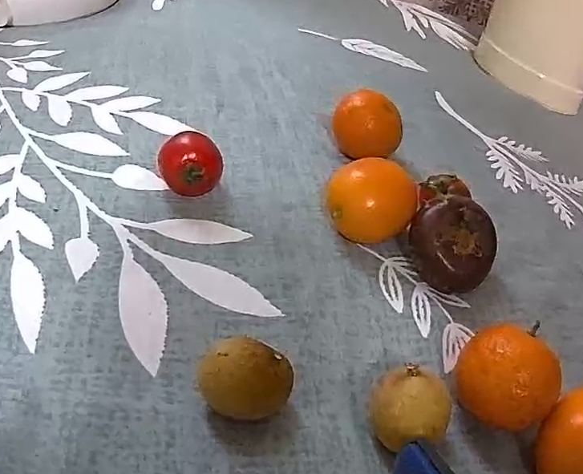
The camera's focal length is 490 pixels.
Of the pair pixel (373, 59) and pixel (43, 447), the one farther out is pixel (373, 59).
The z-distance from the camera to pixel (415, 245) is 20.4 cm.
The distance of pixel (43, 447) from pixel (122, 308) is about 5.9 cm.
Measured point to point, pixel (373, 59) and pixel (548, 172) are 16.2 cm apart.
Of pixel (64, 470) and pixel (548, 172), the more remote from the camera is pixel (548, 172).
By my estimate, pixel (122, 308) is 16.6 cm from the camera.
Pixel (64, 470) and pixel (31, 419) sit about 2.1 cm from each other.
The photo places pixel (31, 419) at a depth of 12.7 cm.
